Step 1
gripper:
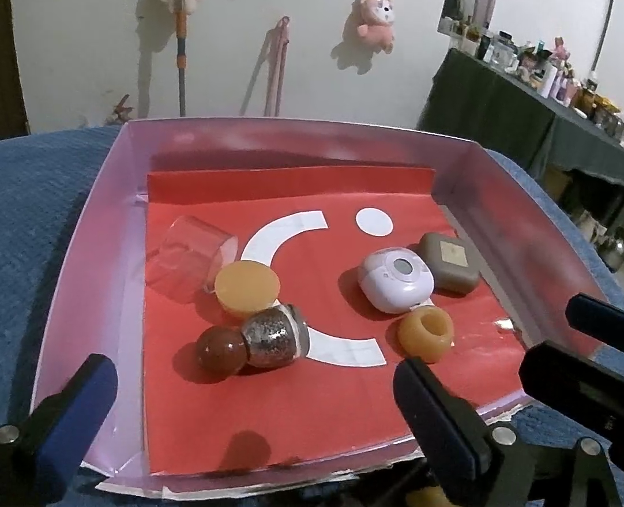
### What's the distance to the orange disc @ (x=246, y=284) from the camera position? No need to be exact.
Approx. 20 centimetres

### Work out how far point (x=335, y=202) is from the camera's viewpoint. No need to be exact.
Approx. 30 centimetres

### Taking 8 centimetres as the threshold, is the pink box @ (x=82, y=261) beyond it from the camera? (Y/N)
Y

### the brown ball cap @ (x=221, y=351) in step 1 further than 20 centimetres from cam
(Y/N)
N

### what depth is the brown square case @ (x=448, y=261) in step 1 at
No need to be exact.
Approx. 25 centimetres

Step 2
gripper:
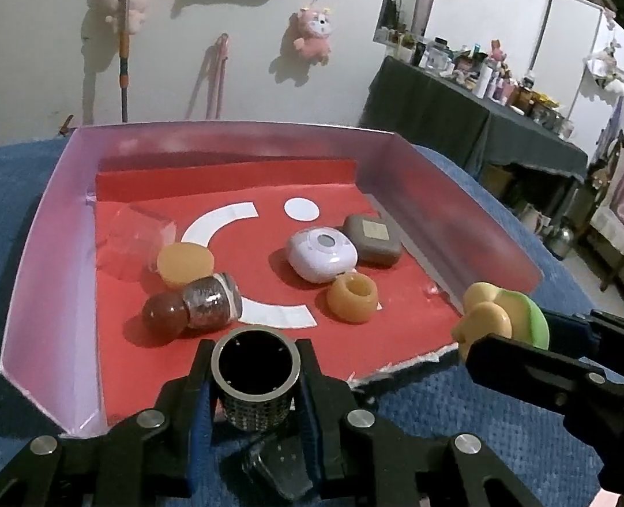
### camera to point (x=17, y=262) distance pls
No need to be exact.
Approx. 19 centimetres

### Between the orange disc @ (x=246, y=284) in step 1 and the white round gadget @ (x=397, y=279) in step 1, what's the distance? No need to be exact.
Approx. 9 centimetres

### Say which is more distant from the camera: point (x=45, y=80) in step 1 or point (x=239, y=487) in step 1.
Point (x=45, y=80) in step 1

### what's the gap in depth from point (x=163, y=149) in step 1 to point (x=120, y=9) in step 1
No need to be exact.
Approx. 68 centimetres

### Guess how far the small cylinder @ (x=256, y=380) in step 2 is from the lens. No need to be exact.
Approx. 12 centimetres

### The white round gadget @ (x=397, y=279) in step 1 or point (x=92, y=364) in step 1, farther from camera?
The white round gadget @ (x=397, y=279) in step 1

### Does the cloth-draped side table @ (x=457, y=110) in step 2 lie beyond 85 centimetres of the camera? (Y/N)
Y

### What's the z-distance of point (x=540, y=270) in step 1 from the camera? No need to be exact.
Approx. 25 centimetres

